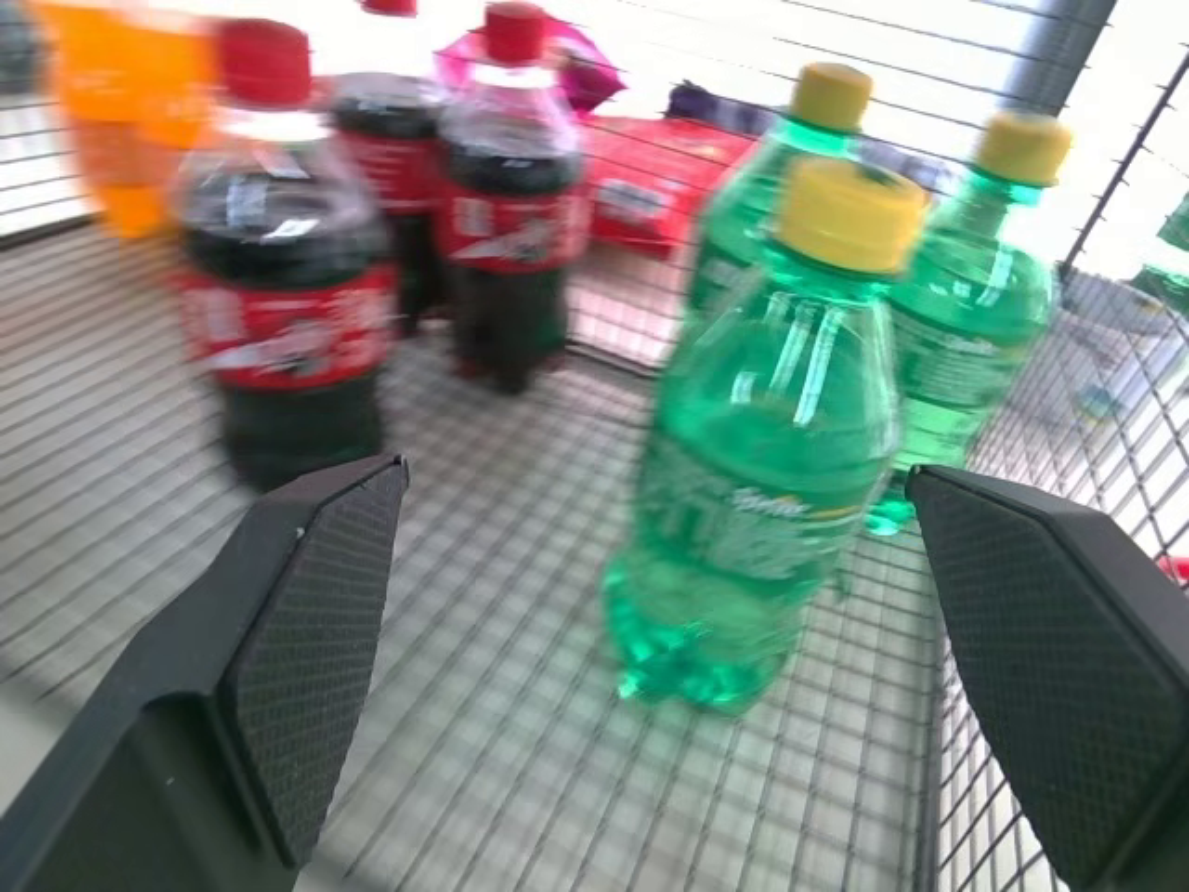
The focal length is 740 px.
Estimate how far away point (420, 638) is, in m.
0.248
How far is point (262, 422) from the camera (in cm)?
24.1
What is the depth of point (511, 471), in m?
0.324
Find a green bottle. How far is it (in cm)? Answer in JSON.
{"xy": [770, 446], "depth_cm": 16.4}
